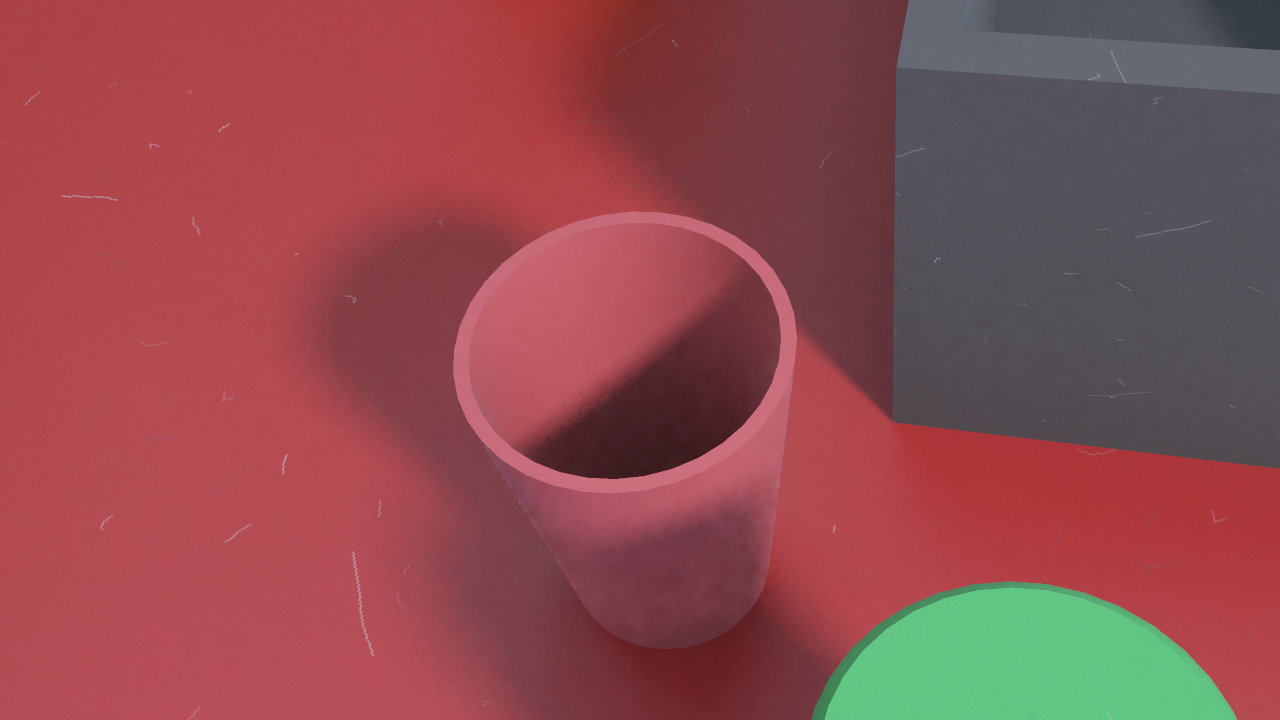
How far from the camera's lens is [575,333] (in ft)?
1.124

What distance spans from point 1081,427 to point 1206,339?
0.045m

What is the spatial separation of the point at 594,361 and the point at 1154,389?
0.411 ft

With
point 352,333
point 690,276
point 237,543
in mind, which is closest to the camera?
point 690,276

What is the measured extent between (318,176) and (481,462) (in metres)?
0.115

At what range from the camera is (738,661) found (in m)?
0.359

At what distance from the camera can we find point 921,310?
0.352 metres

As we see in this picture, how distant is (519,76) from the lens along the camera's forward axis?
1.565 feet

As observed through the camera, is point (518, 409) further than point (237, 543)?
No

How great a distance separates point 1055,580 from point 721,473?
0.108 m

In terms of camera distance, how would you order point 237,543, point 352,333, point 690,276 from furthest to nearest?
point 352,333
point 237,543
point 690,276

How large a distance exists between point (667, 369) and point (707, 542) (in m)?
0.053

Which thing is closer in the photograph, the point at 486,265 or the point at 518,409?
the point at 518,409

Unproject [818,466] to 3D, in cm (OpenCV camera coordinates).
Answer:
(4.3, 2.6, 38.6)

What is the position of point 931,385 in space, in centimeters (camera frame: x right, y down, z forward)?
(6.8, 0.6, 37.4)

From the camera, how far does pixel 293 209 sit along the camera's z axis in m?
0.457

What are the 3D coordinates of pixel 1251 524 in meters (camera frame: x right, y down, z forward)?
(0.139, 0.037, 0.363)

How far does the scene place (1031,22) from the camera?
0.460 m

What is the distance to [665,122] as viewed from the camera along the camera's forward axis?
0.459 m

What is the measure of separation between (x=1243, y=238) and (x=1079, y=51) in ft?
0.175

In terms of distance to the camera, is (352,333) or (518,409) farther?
(352,333)

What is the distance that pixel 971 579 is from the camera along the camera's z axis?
364 millimetres

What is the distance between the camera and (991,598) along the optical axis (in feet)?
0.732
